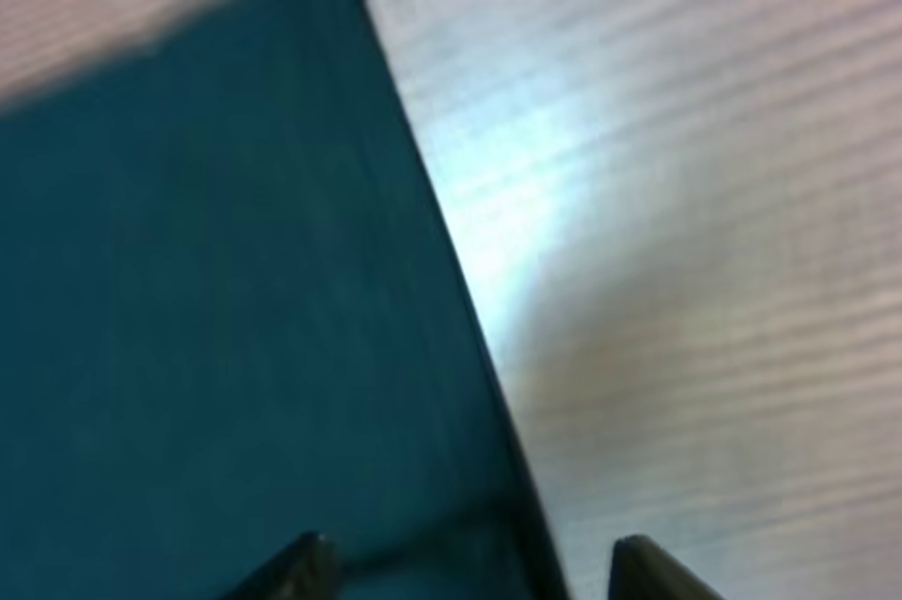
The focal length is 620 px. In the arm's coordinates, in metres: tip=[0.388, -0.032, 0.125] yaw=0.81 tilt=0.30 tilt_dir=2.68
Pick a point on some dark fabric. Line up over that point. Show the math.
Dark fabric: at (178, 374)
Where the gripper would land: (505, 386)
Gap right in the image: about -0.127 m
Gap up in the image: about 0.000 m
Image right, in the arm's axes = (cos(yaw), sin(yaw)) = (cos(0.81), sin(0.81)) = (0.689, 0.724)
Image up, in the arm's axes = (-sin(yaw), cos(yaw)) = (-0.724, 0.689)
Move = gap right * image right + gap up * image up = -0.127 * (0.689, 0.724) + 0.000 * (-0.724, 0.689) = (-0.088, -0.092) m
Target = tip + move = (0.388, -0.032) + (-0.088, -0.092) = (0.300, -0.124) m
Length of the move = sqrt((-0.088)^2 + (-0.092)^2) = 0.127 m
Lined up to begin with (within 0.02 m)? 0.127 >= 0.02, so no
